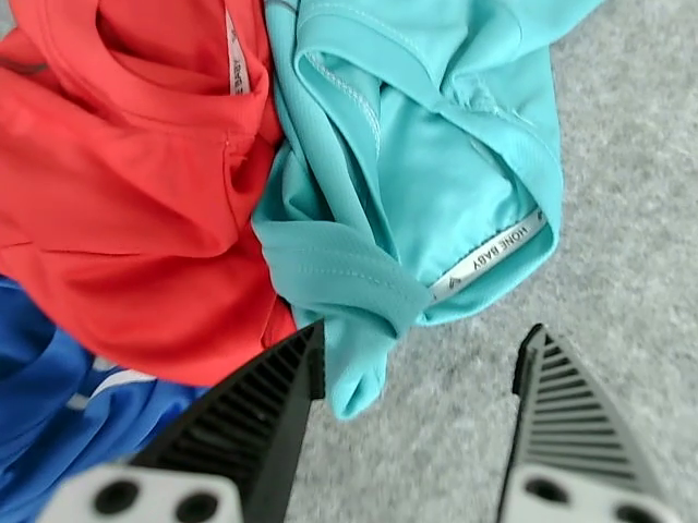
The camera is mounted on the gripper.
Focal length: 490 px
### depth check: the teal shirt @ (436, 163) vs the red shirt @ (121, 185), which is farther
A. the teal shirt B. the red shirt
A

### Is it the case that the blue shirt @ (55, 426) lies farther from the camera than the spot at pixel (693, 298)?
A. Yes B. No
B

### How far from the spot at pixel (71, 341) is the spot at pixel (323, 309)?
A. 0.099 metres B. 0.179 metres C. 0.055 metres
A

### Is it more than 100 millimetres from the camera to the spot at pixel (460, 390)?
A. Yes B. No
A

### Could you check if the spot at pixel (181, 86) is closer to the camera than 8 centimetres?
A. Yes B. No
B

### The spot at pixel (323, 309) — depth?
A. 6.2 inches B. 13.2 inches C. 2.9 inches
A

